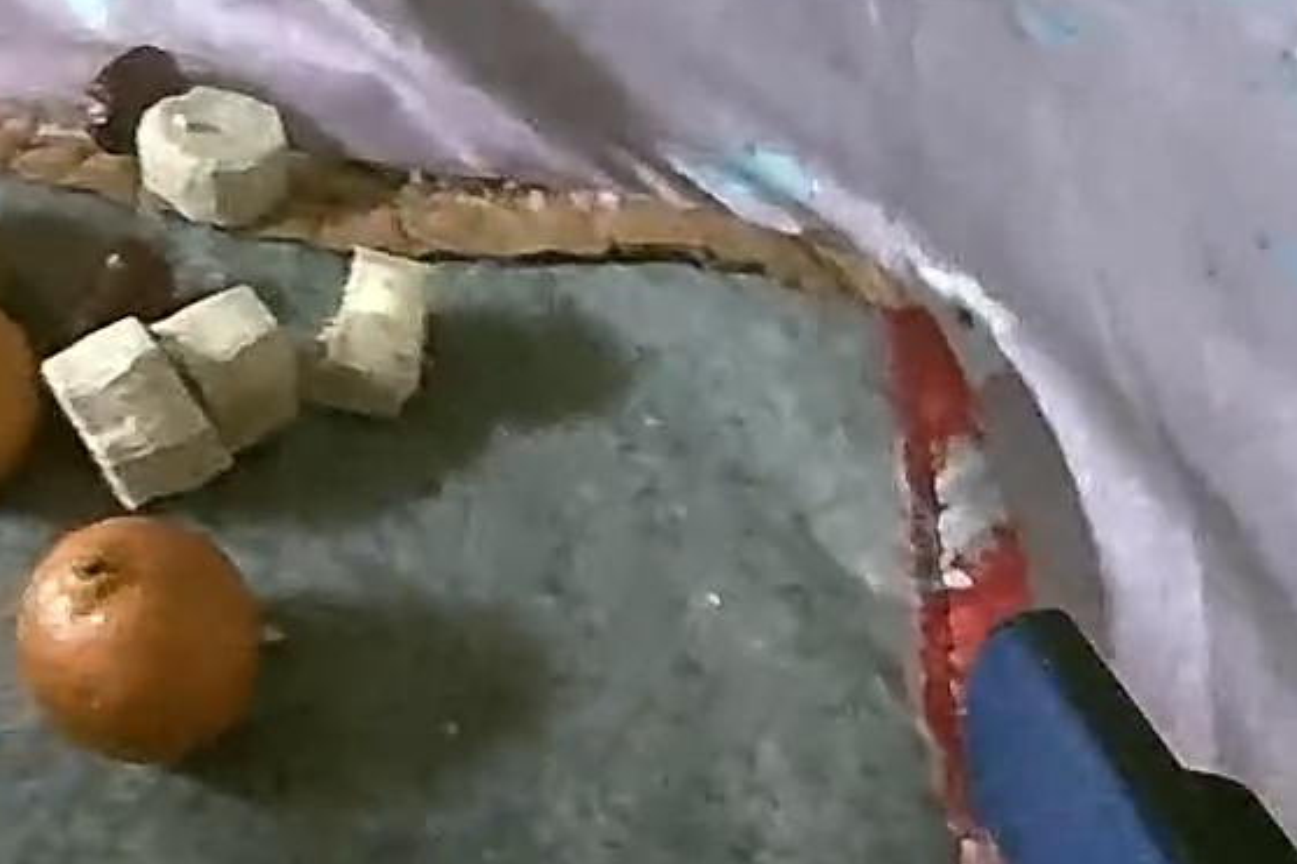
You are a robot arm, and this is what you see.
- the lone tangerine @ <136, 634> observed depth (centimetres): 18.0
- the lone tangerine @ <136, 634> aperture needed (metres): 0.034
